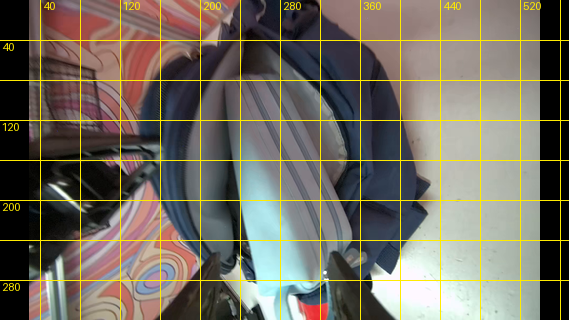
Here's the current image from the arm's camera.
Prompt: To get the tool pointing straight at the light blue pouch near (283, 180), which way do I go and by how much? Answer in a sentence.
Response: Jog 0.9cm to the right and 0.6cm up.

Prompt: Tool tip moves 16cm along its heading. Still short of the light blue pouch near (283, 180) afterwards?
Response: No

